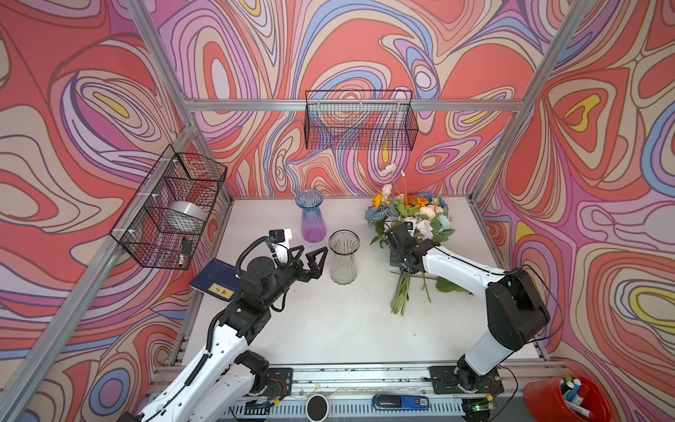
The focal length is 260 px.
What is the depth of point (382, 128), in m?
1.036
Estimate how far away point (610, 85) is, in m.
0.647
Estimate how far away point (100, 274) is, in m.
0.564
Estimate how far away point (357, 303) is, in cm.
90.8
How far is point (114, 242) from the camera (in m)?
0.608
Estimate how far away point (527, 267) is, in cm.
93.3
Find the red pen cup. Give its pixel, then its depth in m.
(569, 397), 0.665 m
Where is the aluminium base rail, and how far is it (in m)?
(351, 391), 0.735 m
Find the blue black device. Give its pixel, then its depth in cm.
(384, 402), 66.5 cm
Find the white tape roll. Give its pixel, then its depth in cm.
(187, 217), 71.2 cm
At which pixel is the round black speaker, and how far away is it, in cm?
(317, 406), 66.3 cm
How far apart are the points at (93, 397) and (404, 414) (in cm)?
74.7
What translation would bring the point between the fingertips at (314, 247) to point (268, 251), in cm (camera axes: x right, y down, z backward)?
-9.8, -0.3, 11.4
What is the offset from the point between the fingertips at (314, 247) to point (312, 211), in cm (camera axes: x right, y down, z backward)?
-2.8, -11.0, -20.7
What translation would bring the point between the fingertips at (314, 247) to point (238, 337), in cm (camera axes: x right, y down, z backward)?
-12.5, 15.2, 22.3
